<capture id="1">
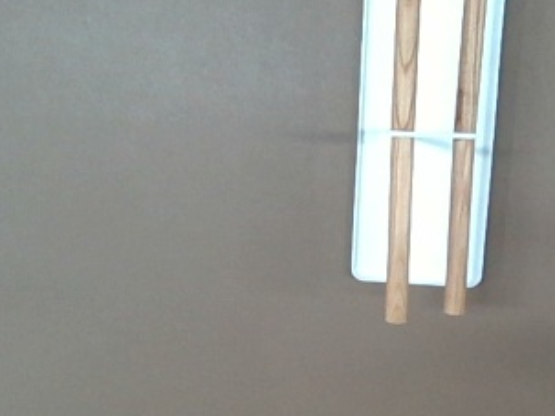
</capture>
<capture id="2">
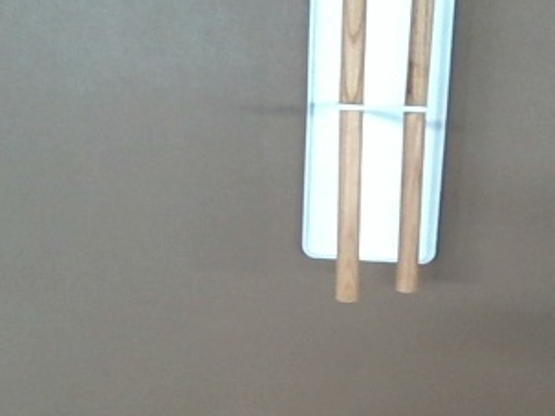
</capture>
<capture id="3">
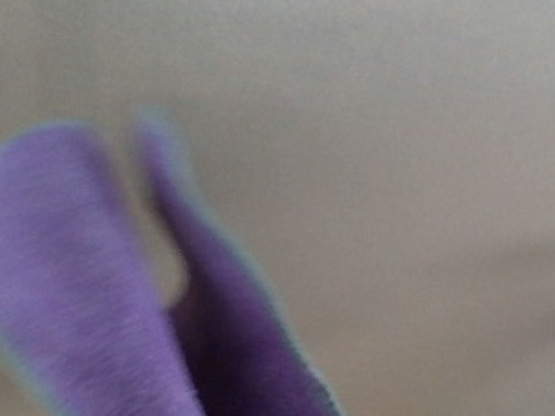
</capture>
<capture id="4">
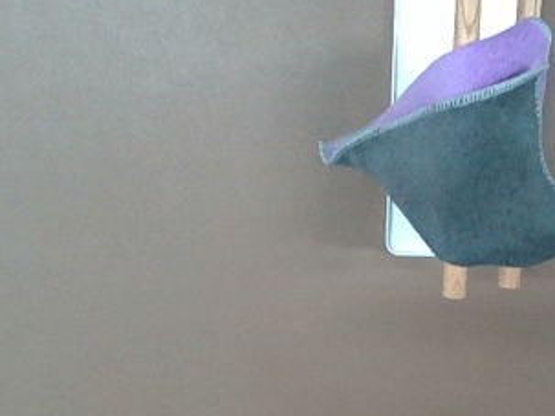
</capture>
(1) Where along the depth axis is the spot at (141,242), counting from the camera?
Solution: 0.575 m.
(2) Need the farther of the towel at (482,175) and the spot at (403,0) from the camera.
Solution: The spot at (403,0).
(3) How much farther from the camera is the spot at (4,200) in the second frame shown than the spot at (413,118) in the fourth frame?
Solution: 0.179 m.
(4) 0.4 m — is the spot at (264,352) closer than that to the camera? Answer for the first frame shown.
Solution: Nope.
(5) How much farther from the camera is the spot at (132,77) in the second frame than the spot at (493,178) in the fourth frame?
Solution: 0.159 m.
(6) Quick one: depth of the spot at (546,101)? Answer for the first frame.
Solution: 0.536 m.
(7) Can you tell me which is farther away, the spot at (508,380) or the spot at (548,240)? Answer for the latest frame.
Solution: The spot at (508,380).
